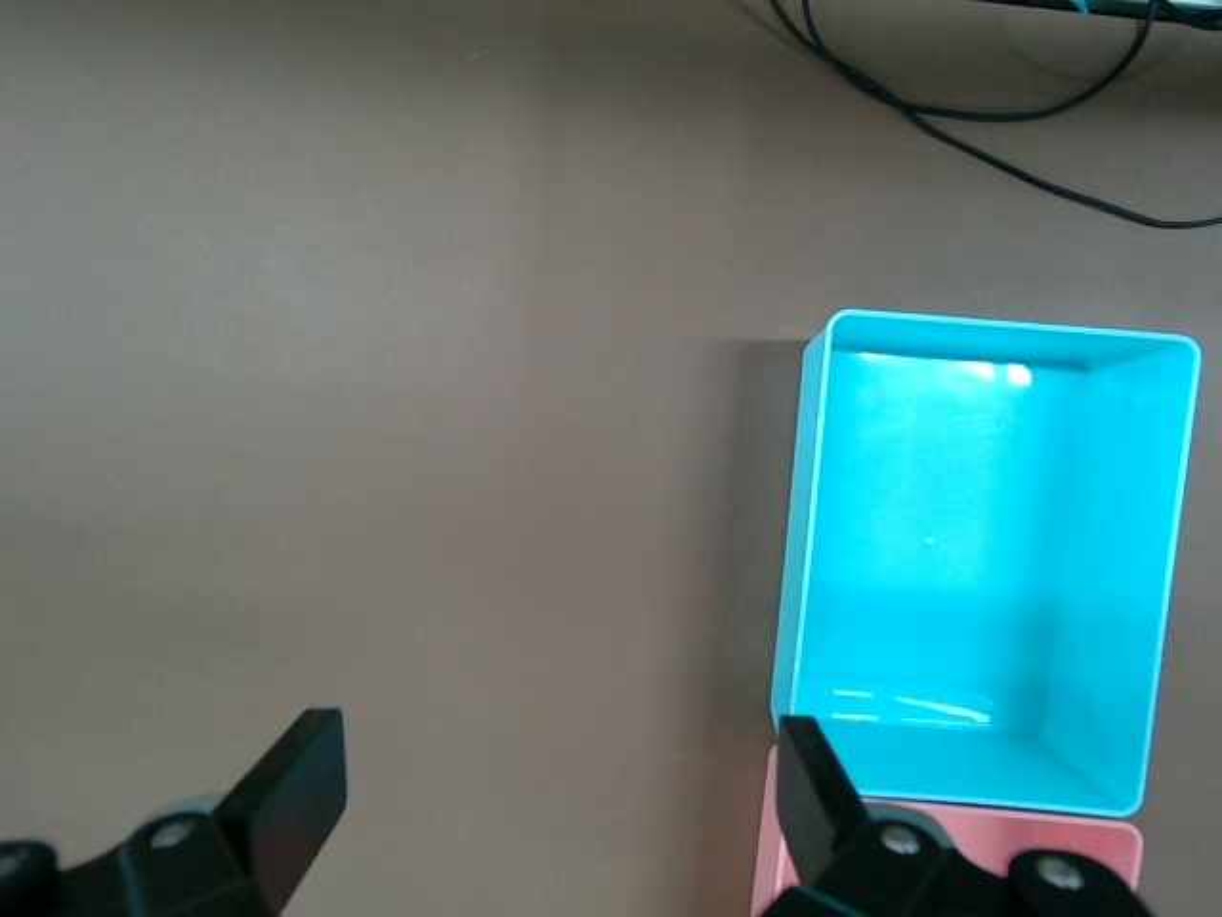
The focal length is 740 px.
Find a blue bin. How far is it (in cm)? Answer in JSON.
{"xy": [802, 537], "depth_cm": 49.9}
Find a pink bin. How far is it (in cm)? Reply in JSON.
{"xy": [993, 837], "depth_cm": 59.0}
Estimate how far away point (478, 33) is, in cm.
56.0
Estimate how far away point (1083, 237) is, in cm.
56.2
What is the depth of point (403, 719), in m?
0.59
